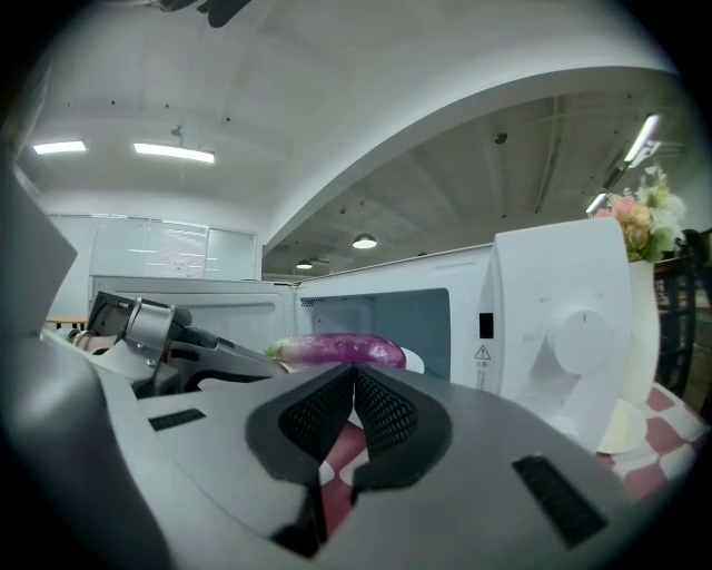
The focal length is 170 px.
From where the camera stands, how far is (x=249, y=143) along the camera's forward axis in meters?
1.996

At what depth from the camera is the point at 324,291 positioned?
27.4 centimetres

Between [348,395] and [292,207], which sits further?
[292,207]

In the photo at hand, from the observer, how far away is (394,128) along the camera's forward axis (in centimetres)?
100.6

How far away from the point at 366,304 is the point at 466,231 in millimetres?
5342

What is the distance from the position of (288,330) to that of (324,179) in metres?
1.812

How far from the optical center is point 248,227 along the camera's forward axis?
2.845 metres

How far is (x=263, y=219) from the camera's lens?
10.022ft

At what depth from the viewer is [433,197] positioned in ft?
11.034

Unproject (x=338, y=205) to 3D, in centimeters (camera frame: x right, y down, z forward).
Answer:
(-41.4, -171.8, 358.4)

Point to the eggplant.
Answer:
(339,349)

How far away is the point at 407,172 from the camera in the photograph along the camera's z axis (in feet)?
8.855

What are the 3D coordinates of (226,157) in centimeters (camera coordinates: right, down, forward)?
(-228.7, -217.1, 208.6)

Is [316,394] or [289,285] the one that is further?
[289,285]

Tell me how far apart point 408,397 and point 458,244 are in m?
5.635

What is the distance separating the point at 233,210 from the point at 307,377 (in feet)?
12.343

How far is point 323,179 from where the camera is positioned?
1671 millimetres

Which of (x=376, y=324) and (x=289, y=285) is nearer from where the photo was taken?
(x=289, y=285)
